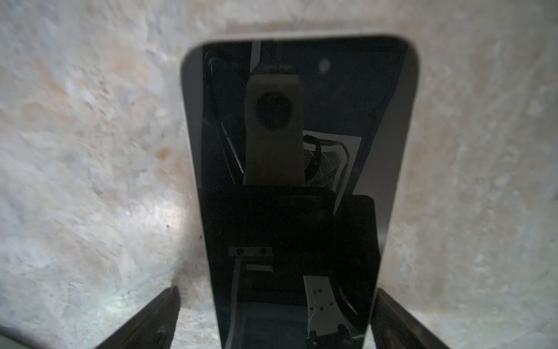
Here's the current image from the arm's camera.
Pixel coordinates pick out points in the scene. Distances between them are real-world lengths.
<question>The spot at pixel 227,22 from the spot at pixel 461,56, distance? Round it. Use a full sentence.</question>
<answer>The distance from the spot at pixel 227,22 to the spot at pixel 461,56 is 8 cm.</answer>
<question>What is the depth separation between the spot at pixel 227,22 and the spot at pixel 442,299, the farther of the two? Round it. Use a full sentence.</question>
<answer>Subtracting the depth of the spot at pixel 227,22 from that of the spot at pixel 442,299 gives 3 cm.</answer>
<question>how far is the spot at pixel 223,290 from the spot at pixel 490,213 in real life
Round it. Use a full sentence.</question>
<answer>The segment joining the spot at pixel 490,213 and the spot at pixel 223,290 has a length of 12 cm.</answer>
